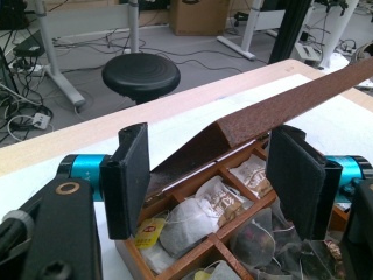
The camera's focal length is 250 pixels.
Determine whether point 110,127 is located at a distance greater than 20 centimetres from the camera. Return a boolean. true
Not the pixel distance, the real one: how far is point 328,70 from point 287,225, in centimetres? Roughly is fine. around 233 centimetres
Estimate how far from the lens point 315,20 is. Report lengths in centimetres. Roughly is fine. around 326 centimetres
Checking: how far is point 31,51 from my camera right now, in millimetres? around 1887 millimetres
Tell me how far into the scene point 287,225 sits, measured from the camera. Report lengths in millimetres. around 244 millimetres
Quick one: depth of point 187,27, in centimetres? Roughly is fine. around 258 centimetres
